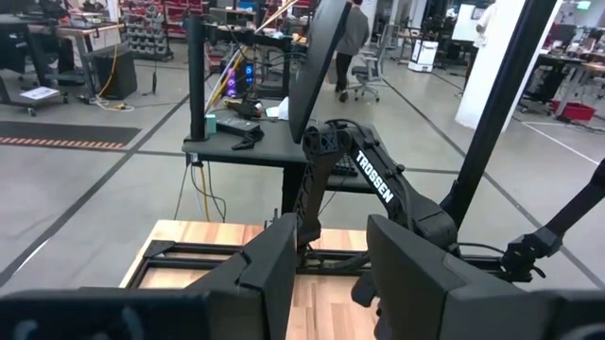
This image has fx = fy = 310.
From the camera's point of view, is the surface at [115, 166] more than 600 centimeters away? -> No
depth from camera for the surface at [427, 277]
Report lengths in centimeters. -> It's roughly 6.4 centimeters from the lens.
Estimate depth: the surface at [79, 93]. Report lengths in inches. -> Around 141.2 inches.
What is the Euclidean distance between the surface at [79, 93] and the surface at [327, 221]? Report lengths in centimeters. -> 342.2 centimeters or so.
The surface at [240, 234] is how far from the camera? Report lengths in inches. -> 33.9 inches.
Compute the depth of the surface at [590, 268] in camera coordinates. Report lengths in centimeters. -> 200.5 centimeters or so.
